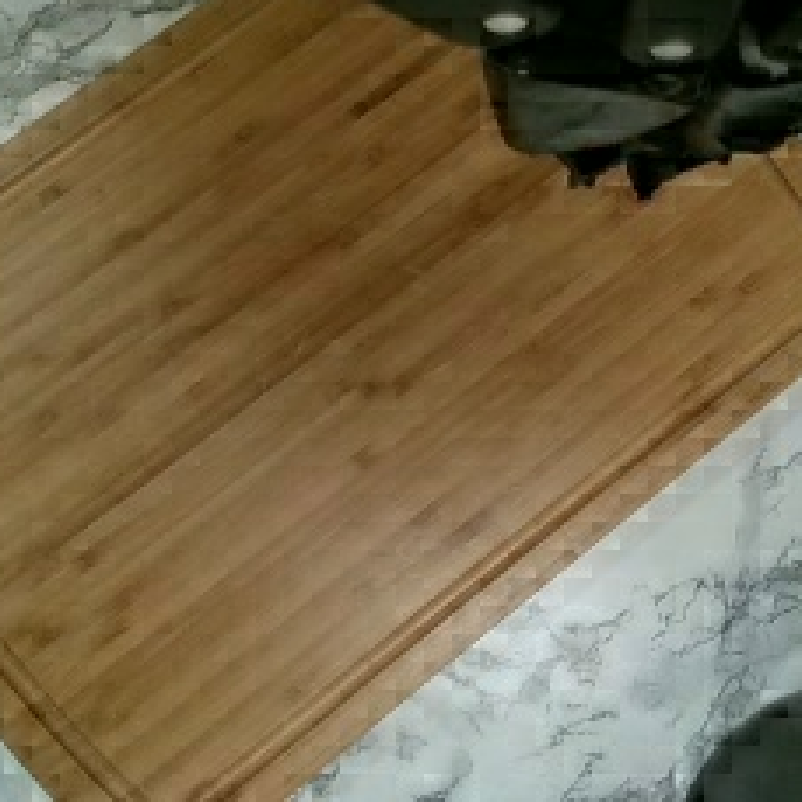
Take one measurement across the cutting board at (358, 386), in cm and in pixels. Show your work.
Physical size ≈ 29.1 cm
Opposite edges: (119, 66), (516, 596)
Size in pixels = √((516 - 119)² + (596 - 66)²) = 662 px
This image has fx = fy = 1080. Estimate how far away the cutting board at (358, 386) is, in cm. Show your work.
Distance from the camera = focal length × physical size / size in pixels = 1080 × 29.1 / 662 = 47.5 cm
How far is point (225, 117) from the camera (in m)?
0.479
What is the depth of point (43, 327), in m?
0.465
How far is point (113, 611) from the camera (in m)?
0.447
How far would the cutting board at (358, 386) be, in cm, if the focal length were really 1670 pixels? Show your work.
Distance from the camera = focal length × physical size / size in pixels = 1670 × 29.1 / 662 = 73.4 cm
